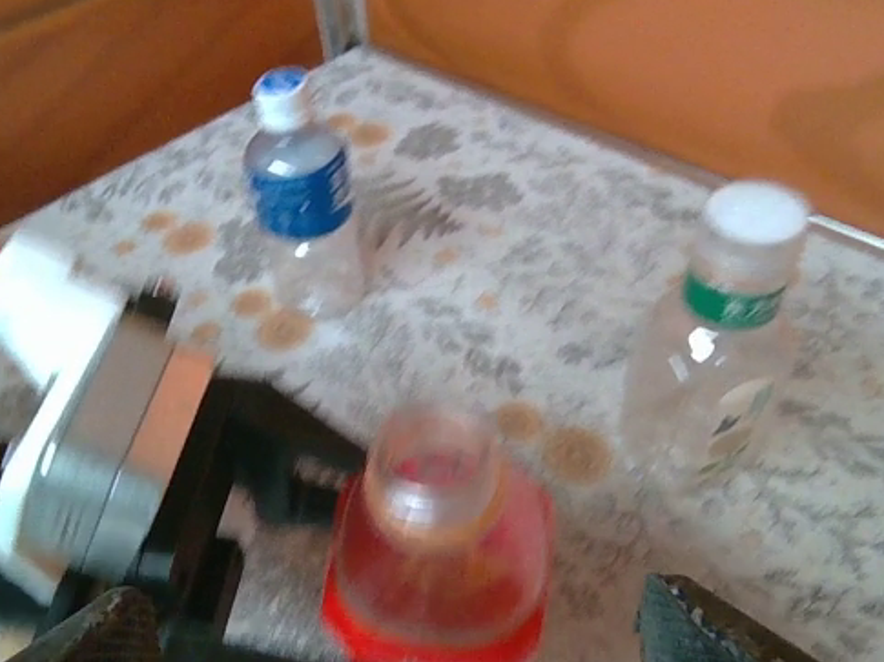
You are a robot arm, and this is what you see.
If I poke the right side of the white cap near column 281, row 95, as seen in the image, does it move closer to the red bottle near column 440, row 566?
no
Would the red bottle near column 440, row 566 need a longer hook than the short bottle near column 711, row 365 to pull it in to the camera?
no
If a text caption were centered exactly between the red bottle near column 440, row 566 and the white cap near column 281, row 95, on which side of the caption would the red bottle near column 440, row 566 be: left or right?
right
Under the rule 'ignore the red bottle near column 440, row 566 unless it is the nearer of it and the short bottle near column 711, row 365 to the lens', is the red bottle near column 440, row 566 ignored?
no
